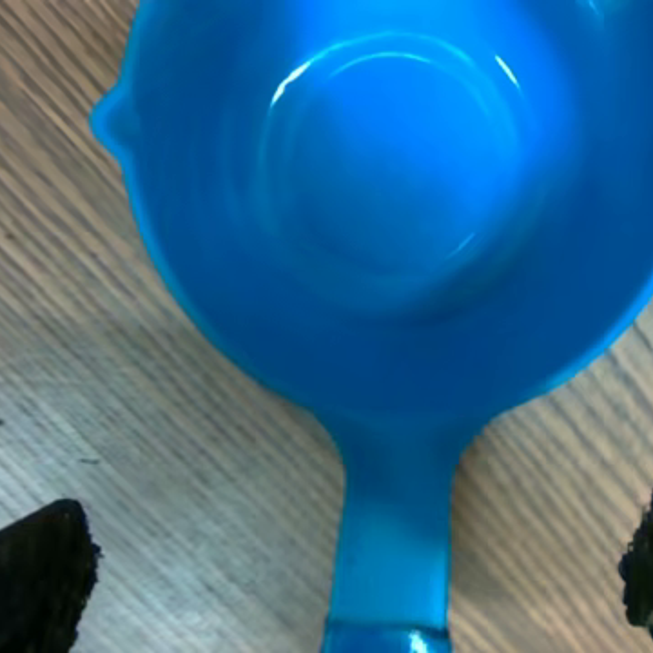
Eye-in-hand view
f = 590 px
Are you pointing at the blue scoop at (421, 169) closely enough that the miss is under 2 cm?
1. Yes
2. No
2
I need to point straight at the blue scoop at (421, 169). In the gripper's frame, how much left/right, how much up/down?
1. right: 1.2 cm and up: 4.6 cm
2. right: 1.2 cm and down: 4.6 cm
1
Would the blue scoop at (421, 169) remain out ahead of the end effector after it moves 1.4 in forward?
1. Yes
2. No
1
